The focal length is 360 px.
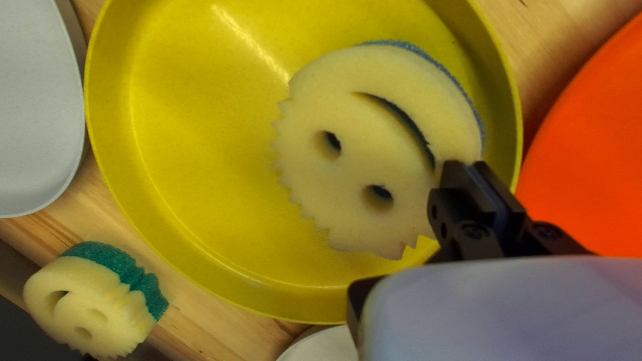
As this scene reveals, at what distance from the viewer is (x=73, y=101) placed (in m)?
0.238

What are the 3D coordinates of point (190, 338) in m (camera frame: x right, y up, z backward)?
(-0.124, -0.143, -0.342)

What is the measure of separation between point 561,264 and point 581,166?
15.5 centimetres

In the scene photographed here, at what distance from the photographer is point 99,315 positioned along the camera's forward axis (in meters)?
0.290

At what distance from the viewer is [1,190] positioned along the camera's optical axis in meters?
0.287

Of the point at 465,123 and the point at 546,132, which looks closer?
the point at 465,123

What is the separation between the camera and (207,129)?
22.8cm

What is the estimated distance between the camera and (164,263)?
11.82 inches

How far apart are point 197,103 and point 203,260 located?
0.120 m

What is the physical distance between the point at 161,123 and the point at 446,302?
0.710 ft

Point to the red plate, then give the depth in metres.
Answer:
(596,154), 0.194 metres

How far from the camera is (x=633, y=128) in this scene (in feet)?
0.605

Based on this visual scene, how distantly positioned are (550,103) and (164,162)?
0.237 m

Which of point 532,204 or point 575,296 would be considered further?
point 532,204

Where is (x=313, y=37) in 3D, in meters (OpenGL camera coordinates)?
(-0.004, 0.081, -0.190)

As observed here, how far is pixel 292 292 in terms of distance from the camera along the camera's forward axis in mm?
274

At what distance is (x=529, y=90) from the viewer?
7.32 inches

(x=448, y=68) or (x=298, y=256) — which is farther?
(x=298, y=256)
